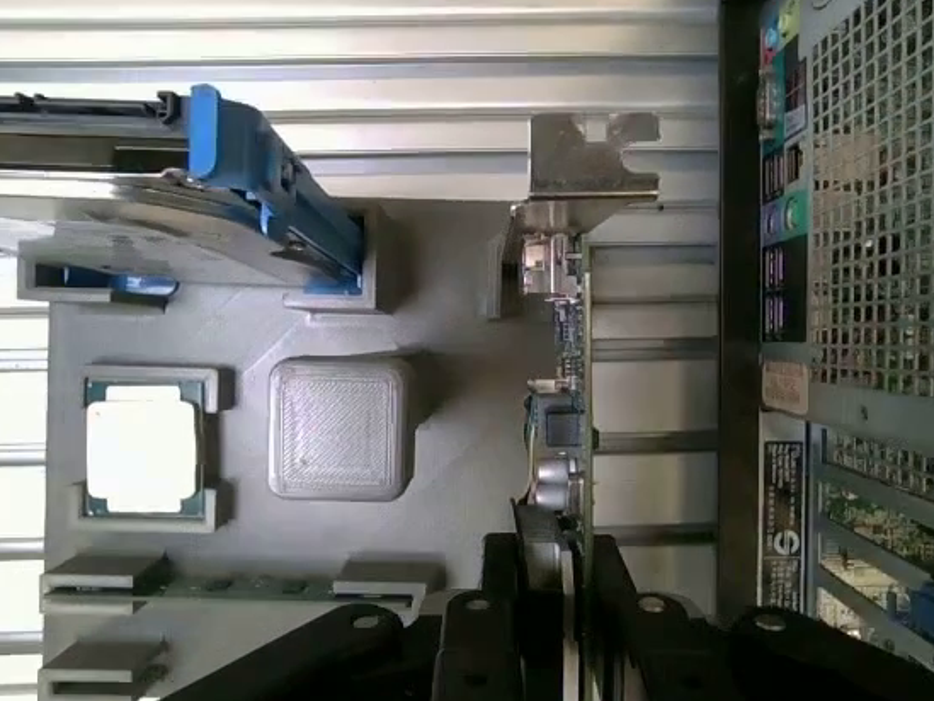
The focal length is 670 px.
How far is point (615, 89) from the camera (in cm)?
27.8
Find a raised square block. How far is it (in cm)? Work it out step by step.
Pixel: (339, 427)
Opposite edges: (269, 428), (412, 428)
Apparent span = 412 - 269 = 143 px
Real span ≈ 2.8 cm
Distance from the camera = focal length * real span / apparent span = 670 * 2.8 / 143 = 13.1 cm
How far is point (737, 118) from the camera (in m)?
0.259
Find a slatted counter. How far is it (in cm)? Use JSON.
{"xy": [381, 36], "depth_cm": 27.9}
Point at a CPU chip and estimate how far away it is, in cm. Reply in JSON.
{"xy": [143, 453], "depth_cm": 25.5}
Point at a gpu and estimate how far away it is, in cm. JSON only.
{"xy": [565, 419], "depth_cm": 14.5}
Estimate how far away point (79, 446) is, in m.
0.269
